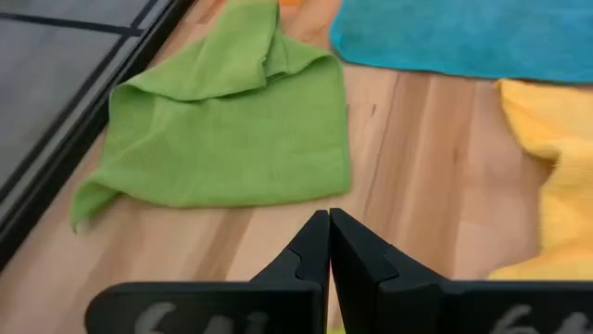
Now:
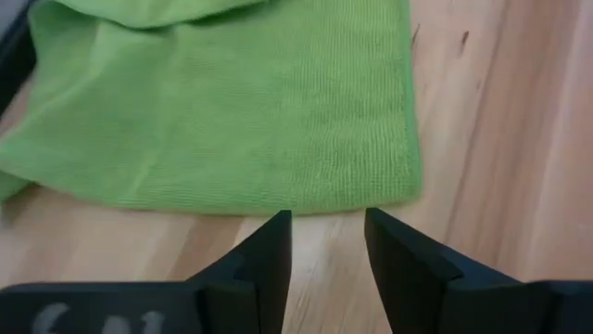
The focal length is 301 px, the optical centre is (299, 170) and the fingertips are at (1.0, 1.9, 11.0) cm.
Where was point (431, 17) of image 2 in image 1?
[356, 96]
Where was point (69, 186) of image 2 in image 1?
[144, 195]
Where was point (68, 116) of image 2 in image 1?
[145, 153]
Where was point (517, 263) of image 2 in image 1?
[400, 221]
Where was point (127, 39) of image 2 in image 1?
[177, 107]
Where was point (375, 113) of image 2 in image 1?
[328, 148]
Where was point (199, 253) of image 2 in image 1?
[229, 233]
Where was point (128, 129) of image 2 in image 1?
[182, 160]
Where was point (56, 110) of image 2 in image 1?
[138, 150]
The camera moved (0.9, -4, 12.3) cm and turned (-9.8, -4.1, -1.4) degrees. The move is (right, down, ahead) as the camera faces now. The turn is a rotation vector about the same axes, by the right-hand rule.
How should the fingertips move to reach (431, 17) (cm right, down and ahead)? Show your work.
Same point in image 1: (356, 96)
Lens distortion: small
With the camera's turn undone = (356, 96) rotated by (9.8, 4.1, 1.4) degrees = (385, 38)
Disparity in x = 385 − 431 = -46 px
Pixels from centre = 385 − 299 = 86 px
Depth = (focal length × move right − pixels from centre × move ahead) / disparity = (301 × 0.9 − 86 × 12.3) / (-46) = (270.9 − 1057.8) / (-46) = -786.9 / (-46) = 17.1 cm
Right of the camera ≈ 7.6 cm
Down from the camera ≈ -8.8 cm
From the fingertips = (right, down, depth) − fingertips = (7.6, -8.8, 17.1) − (1.0, 1.9, 11.0) = (6.6, -10.7, 6.1) cm
Is that point where the fingertips would close? no
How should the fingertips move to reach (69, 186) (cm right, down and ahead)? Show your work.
Same point in image 1: (144, 195)
Lens distortion: small
With the camera's turn undone = (144, 195) rotated by (9.8, 4.1, 1.4) degrees = (170, 140)
Disparity in x = 170 − 69 = 101 px
Pixels from centre = 170 − 299 = -129 px
Depth = (focal length × move right − pixels from centre × move ahead) / disparity = (301 × 0.9 − (-129) × 12.3) / 101 = (270.9 − (-1586.7)) / 101 = 1857.6 / 101 = 18.4 cm
Right of the camera ≈ -14.3 cm
Down from the camera ≈ 1.0 cm
From the fingertips = (right, down, depth) − fingertips = (-14.3, 1.0, 18.4) − (1.0, 1.9, 11.0) = (-15.3, -0.9, 7.4) cm
Is that point where the fingertips would close? no
